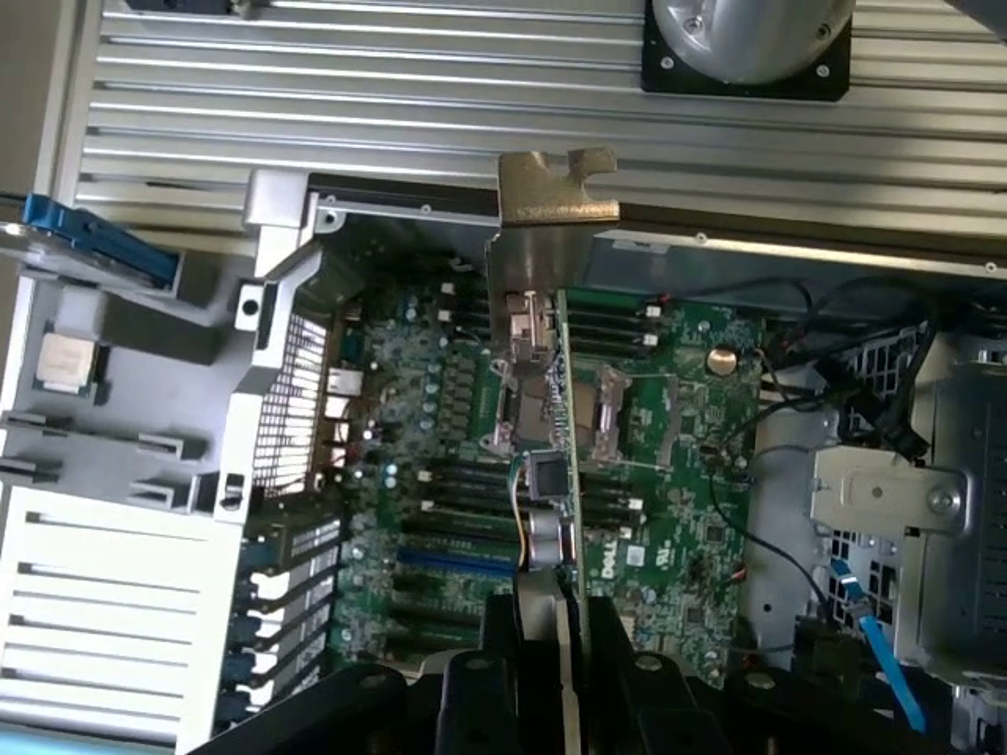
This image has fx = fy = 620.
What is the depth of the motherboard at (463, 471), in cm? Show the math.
True size ≈ 27.1 cm
Edges: (328, 462), (709, 489)
Apparent size = √((709 - 328)² + (489 - 462)²) = 382 px
Distance = focal length · true size / apparent size = 620 · 27.1 / 382 = 44.0 cm
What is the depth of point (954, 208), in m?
0.462
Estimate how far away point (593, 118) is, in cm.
48.9
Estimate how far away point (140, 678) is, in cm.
47.1
